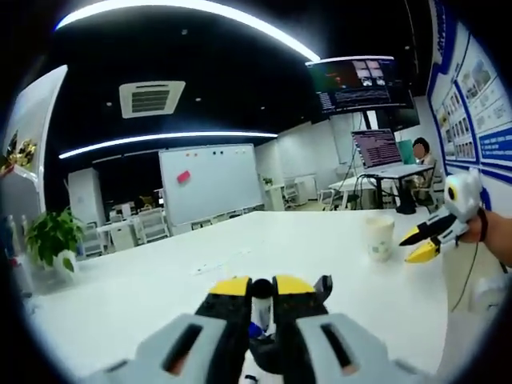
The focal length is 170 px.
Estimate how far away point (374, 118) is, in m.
3.33
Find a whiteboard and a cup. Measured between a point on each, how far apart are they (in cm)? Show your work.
Whiteboard: pixel (222, 183), depth ≈ 140.9 cm
Cup: pixel (379, 227), depth ≈ 28.4 cm
Difference in the image plane ≈ 60.5 cm
Depth difference = 140.9 − 28.4 = 112.5 cm
Total distance = √(difference in the image plane² + depth difference²) = √(60.5² + 112.5²) = 127.7 cm
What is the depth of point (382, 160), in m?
0.75
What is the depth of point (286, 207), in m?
4.95
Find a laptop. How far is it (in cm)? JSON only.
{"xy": [376, 144], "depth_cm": 76.5}
